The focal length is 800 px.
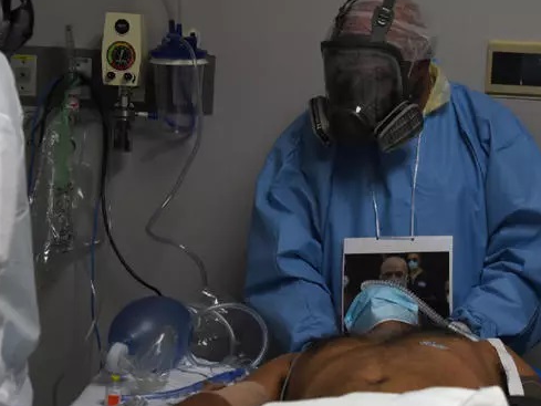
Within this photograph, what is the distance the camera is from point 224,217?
8.21ft

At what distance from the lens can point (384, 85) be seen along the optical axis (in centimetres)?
204

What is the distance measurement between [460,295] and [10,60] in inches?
58.1

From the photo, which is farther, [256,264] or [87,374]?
[87,374]

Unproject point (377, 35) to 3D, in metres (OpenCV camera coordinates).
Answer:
(0.27, -0.42, 2.01)

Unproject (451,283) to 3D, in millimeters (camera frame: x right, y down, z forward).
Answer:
(469, 209, 2044)

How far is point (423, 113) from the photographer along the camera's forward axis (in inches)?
83.1

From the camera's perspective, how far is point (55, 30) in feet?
8.13

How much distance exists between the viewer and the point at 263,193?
2.19m

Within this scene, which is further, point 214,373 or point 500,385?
point 214,373

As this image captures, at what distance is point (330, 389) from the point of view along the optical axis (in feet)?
5.23

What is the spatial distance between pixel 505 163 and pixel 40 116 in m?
1.36

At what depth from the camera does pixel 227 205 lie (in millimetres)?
2499

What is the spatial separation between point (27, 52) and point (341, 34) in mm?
997

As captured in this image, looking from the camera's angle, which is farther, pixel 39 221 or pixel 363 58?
pixel 39 221

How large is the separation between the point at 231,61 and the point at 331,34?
16.8 inches

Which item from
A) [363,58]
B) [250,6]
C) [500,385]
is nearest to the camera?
[500,385]

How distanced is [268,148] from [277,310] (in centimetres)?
64

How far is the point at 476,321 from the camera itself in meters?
1.89

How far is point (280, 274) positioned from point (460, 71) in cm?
86

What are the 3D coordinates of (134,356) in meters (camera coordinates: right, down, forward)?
(-0.34, 0.39, 2.05)

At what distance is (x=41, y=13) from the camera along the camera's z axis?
2481mm

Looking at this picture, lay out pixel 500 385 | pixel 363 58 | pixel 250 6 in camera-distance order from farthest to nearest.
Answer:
pixel 250 6 → pixel 363 58 → pixel 500 385
